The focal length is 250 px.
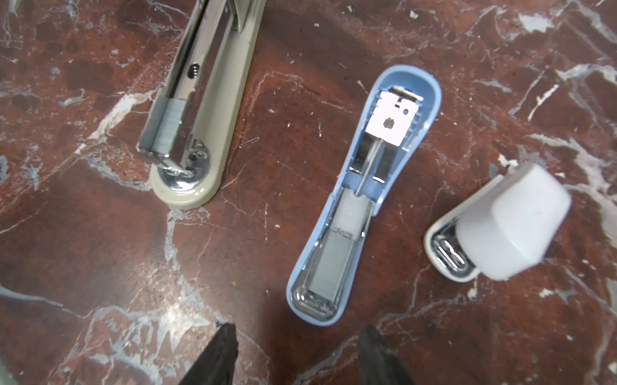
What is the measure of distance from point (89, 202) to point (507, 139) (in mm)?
236

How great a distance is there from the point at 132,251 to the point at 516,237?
0.169 metres

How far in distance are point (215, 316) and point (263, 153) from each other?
8.2 cm

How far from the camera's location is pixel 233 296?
12.4 centimetres

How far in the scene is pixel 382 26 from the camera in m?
0.170

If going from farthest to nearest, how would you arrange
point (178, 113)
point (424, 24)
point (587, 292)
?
point (424, 24)
point (587, 292)
point (178, 113)

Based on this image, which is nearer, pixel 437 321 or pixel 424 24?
pixel 437 321

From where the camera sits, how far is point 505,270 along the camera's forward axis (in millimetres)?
100

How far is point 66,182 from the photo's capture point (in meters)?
0.135

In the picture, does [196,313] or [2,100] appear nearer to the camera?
[196,313]

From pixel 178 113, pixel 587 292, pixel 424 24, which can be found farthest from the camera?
pixel 424 24

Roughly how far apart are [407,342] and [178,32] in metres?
0.215

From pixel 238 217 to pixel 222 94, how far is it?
0.214 feet

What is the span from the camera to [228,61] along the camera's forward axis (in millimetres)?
145

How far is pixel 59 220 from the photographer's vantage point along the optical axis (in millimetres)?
129

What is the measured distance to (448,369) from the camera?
12.1 cm

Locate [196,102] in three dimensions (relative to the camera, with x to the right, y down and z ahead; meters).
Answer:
(-0.055, -0.041, 0.121)

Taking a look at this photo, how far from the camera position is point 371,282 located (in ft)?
0.423

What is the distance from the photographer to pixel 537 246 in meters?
0.097

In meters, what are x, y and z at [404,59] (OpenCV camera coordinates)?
(0.060, -0.079, 0.164)

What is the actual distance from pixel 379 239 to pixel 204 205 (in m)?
0.094

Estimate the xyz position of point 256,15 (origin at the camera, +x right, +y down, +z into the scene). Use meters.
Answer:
(-0.034, -0.105, 0.159)

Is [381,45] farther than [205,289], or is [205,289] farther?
[381,45]
